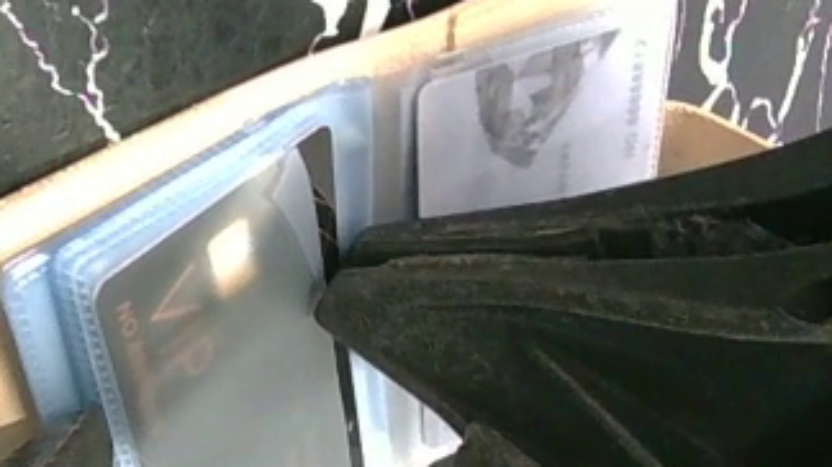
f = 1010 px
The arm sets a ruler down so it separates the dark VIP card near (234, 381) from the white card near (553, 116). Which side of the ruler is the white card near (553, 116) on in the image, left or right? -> right
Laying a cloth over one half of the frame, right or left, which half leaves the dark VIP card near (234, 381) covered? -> left
